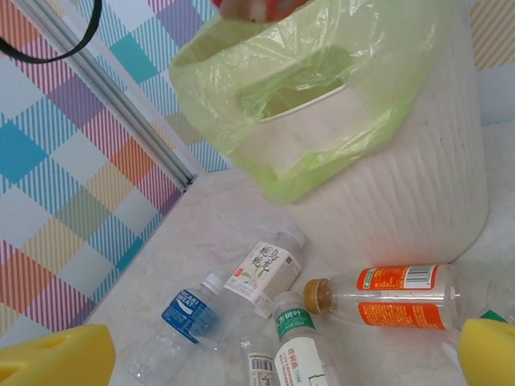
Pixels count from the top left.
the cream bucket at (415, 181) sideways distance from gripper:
right by 11 cm
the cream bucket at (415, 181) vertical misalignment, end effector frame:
down by 4 cm
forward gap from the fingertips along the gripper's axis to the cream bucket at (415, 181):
21 cm
